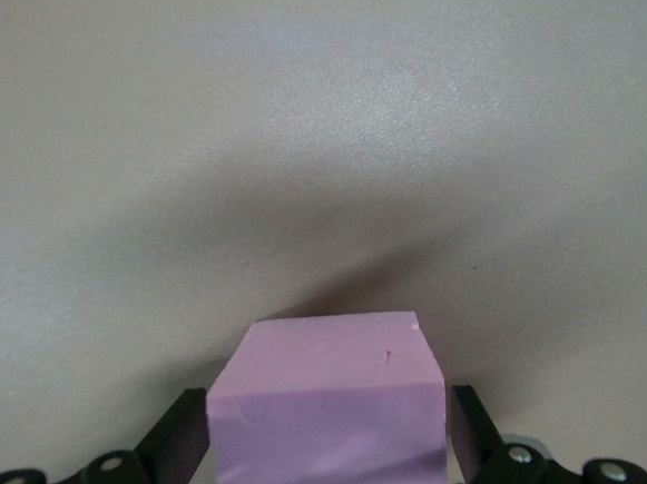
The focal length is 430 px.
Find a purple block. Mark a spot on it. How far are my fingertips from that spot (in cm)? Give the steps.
Where the fingertips would meet: pixel (330, 394), depth ~ 16.4 cm
Purple block: pixel (327, 405), depth ~ 11.8 cm
Ahead = object depth - fingertip depth = 11.8 - 16.4 = -4.6 cm
Right of the fingertips ~ 0.2 cm
Down from the fingertips ~ -1.4 cm
Distance = sqrt(ahead**2 + right**2 + down**2) = sqrt((-4.6)**2 + 0.2**2 + (-1.4)**2) = 4.8 cm
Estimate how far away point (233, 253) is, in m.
0.17
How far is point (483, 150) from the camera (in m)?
0.16
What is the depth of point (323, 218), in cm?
16.5
